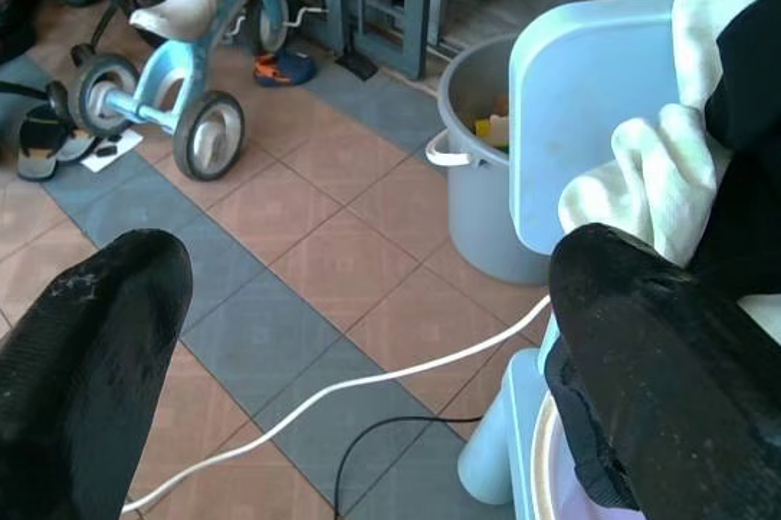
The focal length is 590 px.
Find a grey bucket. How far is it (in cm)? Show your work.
Pixel: (483, 236)
Opposite edges: (464, 52), (498, 278)
Apparent size = √((498 − 464)² + (278 − 52)²) = 229 px
Actual size ≈ 36.4 cm
Distance from the camera = focal length × actual size / apparent size = 590 × 36.4 / 229 = 93.8 cm
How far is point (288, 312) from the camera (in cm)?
95.9
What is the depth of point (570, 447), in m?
0.232
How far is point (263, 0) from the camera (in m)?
1.264
